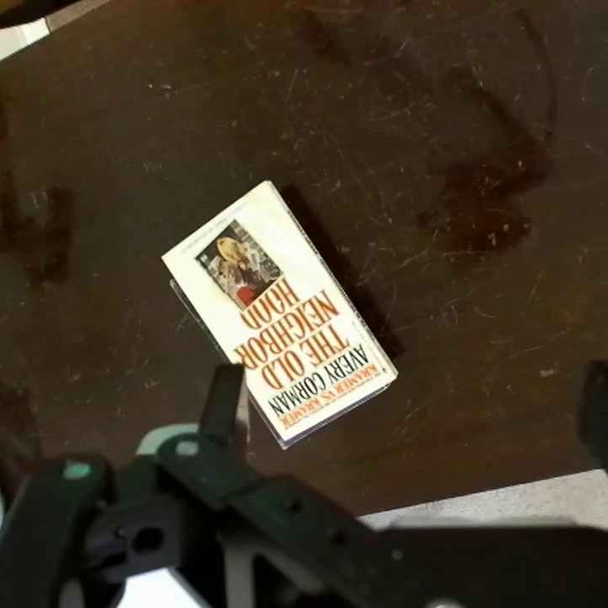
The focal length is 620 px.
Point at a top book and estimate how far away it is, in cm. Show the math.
Location: (275, 313)
Edge pixels: (212, 218), (342, 413)
Apparent span = √((342 - 212)² + (413 - 218)²) = 234 px
Actual span ≈ 18.2 cm
Distance from the camera = focal length × actual span / apparent span = 620 × 18.2 / 234 = 48.2 cm
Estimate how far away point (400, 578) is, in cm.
7.4
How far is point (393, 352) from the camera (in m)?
0.511
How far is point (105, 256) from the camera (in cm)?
56.7
